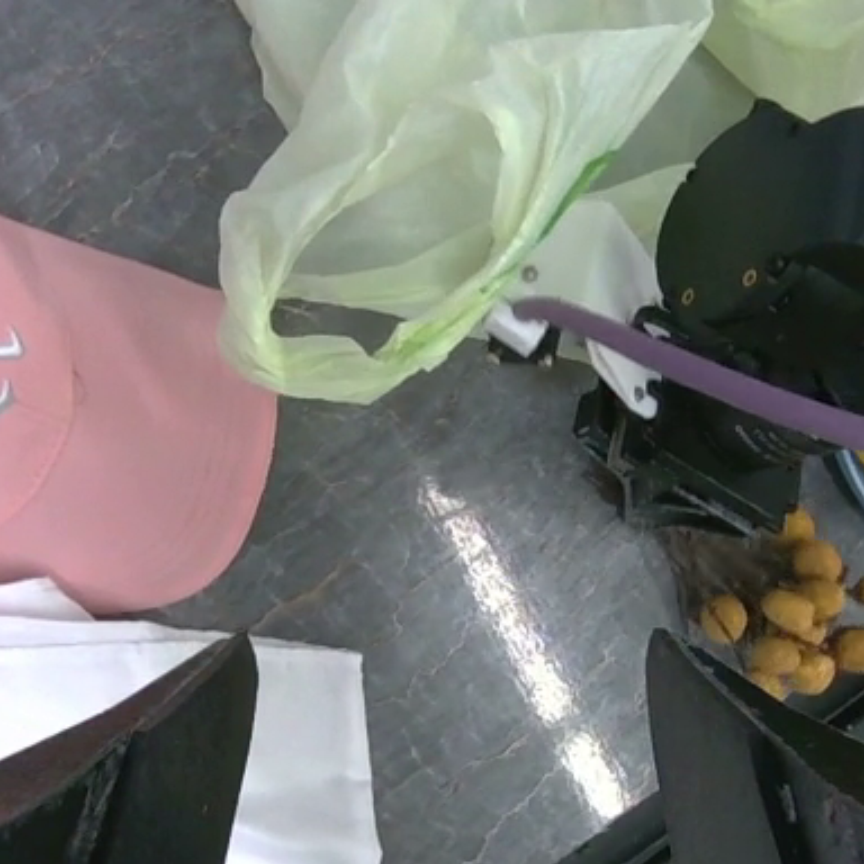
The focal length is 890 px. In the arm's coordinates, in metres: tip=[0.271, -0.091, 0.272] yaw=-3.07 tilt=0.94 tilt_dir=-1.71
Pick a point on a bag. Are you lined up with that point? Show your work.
Bag: at (388, 73)
Spot straight below the gripper: (298, 604)
Offset right in the picture ≈ 0.012 m
Offset up in the picture ≈ 0.168 m
Picture right, in the arm's axes = (cos(yaw), sin(yaw)) = (cos(-3.07), sin(-3.07)) = (-0.997, -0.072)
Picture up, in the arm's axes = (-sin(yaw), cos(yaw)) = (0.072, -0.997)
Move = offset right × picture right + offset up × picture up = 0.012 × (-0.997, -0.072) + 0.168 × (0.072, -0.997) = (0.000, -0.168) m
New position = tip + move = (0.271, -0.091) + (0.000, -0.168) = (0.271, -0.259) m
Length of the move = √(0.000² + (-0.168)²) = 0.168 m
Lined up (within 0.02 m)? 0.168 ≥ 0.02, so no
